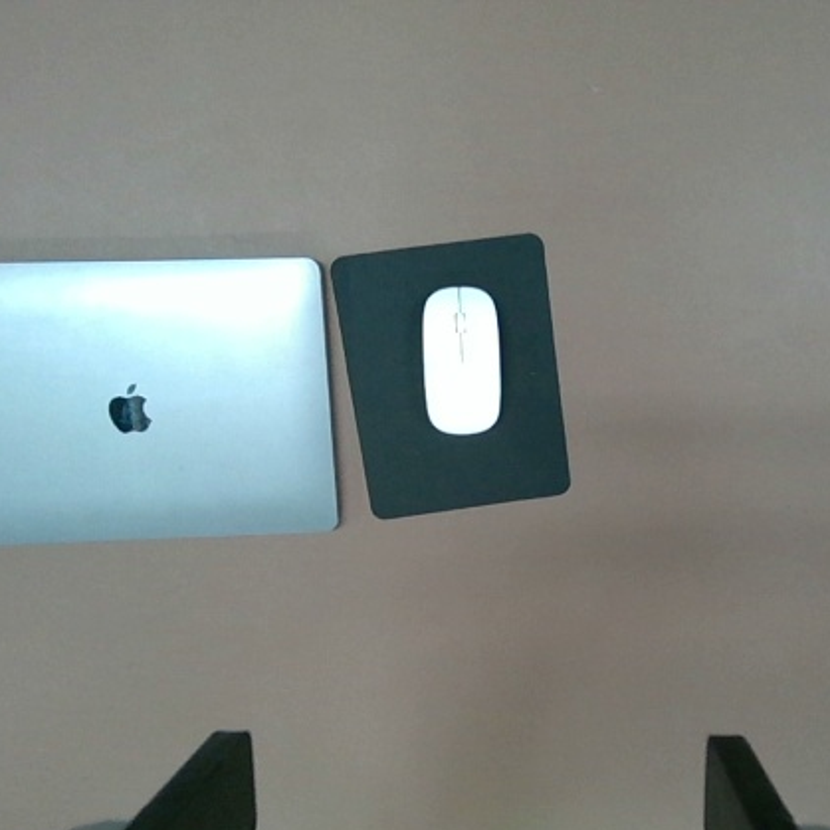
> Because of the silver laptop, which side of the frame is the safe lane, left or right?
right
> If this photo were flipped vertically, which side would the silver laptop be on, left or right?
left
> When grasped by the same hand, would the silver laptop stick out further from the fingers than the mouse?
yes
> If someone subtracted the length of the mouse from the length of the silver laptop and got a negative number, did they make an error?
yes
